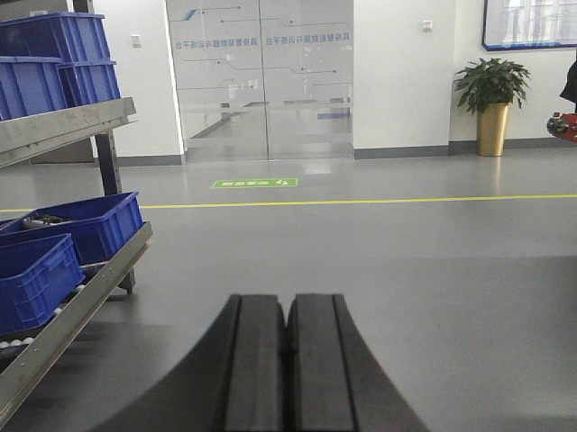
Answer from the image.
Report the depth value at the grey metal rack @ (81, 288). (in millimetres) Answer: around 1451 millimetres
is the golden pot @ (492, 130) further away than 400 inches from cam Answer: no
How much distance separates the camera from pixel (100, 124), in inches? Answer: around 61 inches
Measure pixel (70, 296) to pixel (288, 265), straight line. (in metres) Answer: around 1.08 metres
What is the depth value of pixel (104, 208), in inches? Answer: around 74 inches
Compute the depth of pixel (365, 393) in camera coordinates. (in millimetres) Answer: around 81 millimetres
